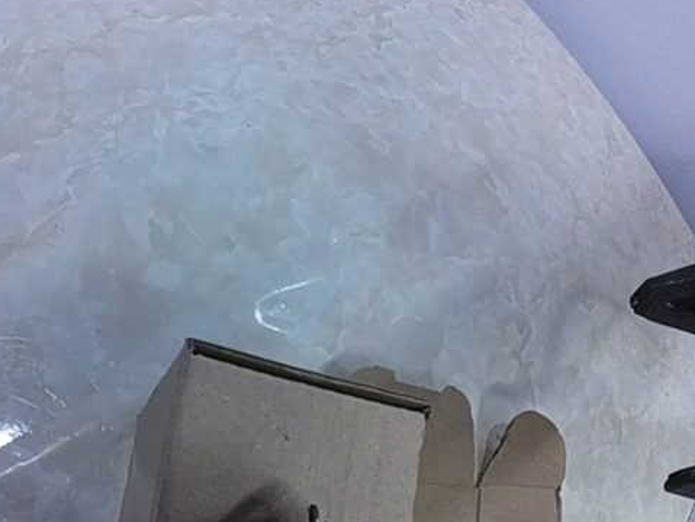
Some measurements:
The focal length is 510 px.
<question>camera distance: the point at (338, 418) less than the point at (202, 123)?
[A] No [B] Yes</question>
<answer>[B]</answer>
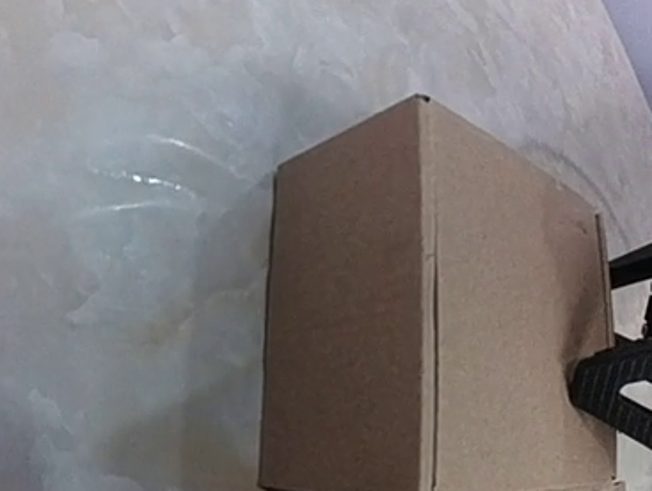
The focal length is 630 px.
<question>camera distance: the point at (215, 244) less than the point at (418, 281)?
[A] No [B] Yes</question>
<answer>[A]</answer>
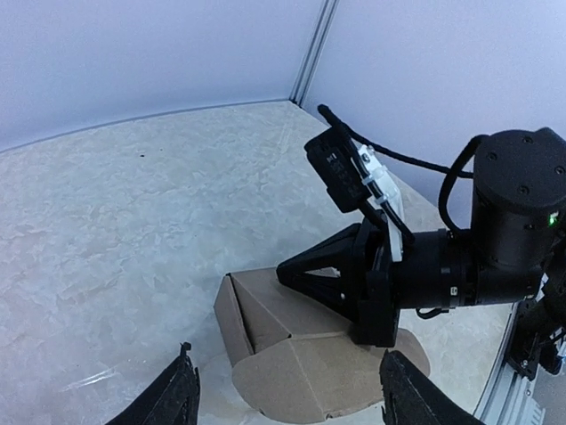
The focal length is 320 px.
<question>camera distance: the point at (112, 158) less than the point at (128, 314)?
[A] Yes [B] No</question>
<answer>[B]</answer>
